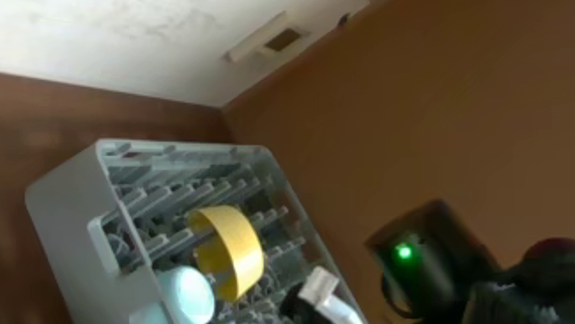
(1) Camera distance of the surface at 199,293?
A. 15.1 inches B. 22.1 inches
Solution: B
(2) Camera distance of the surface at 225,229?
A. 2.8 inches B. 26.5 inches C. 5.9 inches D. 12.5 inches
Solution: B
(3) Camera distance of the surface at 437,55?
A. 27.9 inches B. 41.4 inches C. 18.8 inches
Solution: B
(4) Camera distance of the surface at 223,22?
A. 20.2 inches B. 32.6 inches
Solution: B
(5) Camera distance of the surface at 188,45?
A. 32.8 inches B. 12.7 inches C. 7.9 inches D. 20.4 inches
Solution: A
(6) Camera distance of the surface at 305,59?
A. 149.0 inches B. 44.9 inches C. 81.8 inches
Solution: B
